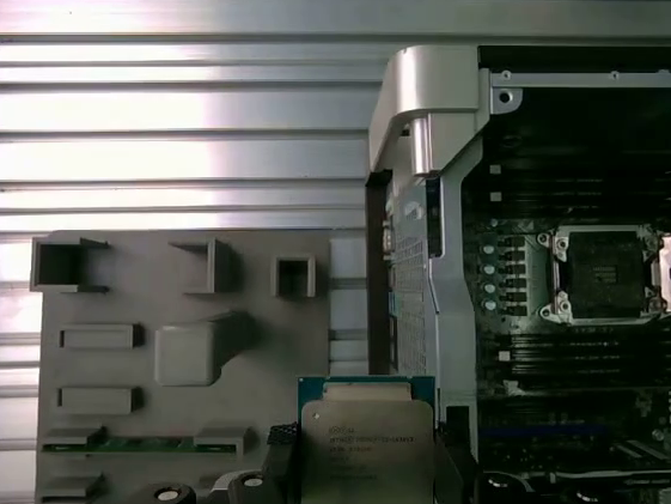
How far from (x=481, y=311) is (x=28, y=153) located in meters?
0.375

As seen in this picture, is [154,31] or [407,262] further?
[154,31]

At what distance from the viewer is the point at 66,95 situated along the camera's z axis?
14.98 inches

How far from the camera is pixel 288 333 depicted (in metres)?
0.364

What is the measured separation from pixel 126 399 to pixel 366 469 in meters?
0.259

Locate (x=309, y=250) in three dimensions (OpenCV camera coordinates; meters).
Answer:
(-0.020, -0.001, 0.370)

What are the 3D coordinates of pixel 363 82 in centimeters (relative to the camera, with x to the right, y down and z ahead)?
(2.2, -13.8, 38.7)

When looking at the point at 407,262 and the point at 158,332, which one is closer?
the point at 158,332

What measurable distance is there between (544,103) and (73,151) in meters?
0.344

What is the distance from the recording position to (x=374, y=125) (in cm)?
28.7

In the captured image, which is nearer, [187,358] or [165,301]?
[187,358]

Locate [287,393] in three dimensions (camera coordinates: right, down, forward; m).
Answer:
(-0.036, 0.108, 0.361)

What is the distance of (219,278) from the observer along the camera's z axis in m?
0.339

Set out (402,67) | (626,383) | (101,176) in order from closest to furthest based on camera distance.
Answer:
(402,67), (626,383), (101,176)

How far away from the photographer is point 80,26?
1.262 ft

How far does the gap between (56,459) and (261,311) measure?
0.618 ft

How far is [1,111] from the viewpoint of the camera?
1.241 feet

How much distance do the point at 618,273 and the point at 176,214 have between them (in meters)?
0.344

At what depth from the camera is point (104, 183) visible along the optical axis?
0.376 meters

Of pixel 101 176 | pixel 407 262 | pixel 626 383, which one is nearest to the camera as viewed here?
pixel 407 262

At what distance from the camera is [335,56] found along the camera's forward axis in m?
0.388

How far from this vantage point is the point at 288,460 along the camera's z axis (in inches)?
5.01

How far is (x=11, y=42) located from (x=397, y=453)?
1.422 ft
